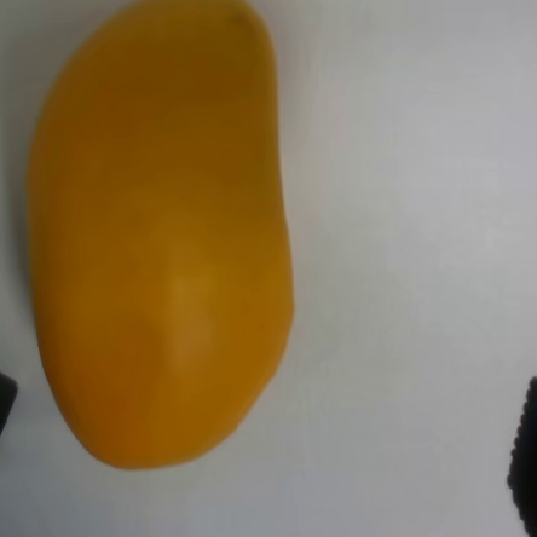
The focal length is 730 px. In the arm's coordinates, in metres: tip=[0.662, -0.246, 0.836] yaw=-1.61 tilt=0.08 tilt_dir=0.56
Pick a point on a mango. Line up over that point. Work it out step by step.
Mango: pixel (163, 235)
Going straight down, the gripper lands at: (225, 319)
Offset right in the picture: about -0.014 m
Offset up in the picture: about 0.020 m
Picture right, in the arm's axes = (cos(yaw), sin(yaw)) = (cos(-1.61), sin(-1.61)) = (-0.039, -0.999)
Picture up, in the arm's axes = (-sin(yaw), cos(yaw)) = (0.999, -0.039)
Move = offset right * picture right + offset up * picture up = -0.014 * (-0.039, -0.999) + 0.020 * (0.999, -0.039) = (0.021, 0.013) m
Goal = tip + move = (0.662, -0.246) + (0.021, 0.013) = (0.683, -0.233) m
Distance to move = sqrt(0.021^2 + 0.013^2) = 0.025 m
Lined up already (within 0.02 m)? 0.025 >= 0.02, so no
